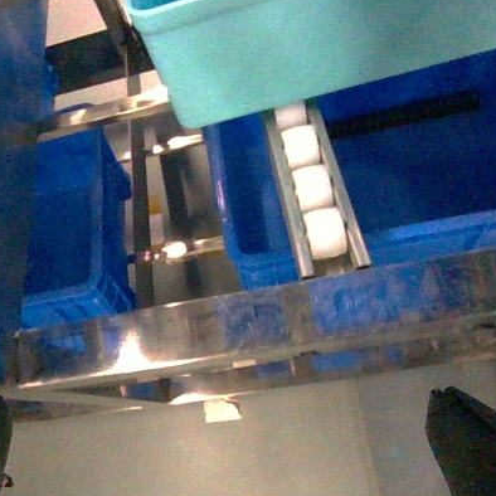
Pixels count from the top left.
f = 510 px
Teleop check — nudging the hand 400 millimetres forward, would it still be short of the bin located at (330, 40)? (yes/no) No.
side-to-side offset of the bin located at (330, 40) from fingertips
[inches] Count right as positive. 3.2
